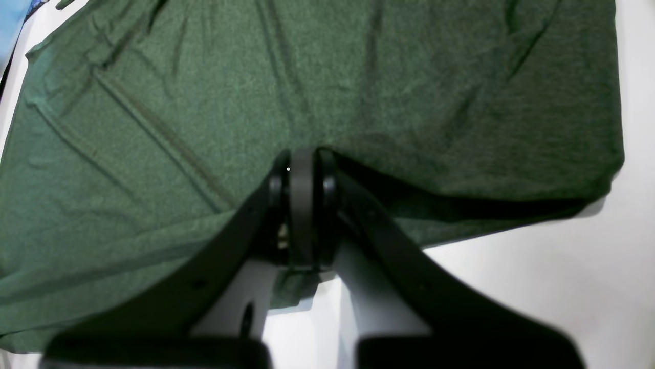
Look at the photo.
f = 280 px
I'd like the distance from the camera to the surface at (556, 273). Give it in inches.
Roughly 5.3 inches from the viewpoint.

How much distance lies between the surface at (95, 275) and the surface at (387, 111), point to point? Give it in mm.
Straight line: 259 millimetres.

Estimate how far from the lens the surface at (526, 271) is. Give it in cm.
Close to 14.0 centimetres.

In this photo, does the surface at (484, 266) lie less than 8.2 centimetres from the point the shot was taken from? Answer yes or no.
no

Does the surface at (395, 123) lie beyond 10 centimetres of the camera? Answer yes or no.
yes

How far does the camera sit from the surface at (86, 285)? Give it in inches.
About 8.9 inches.

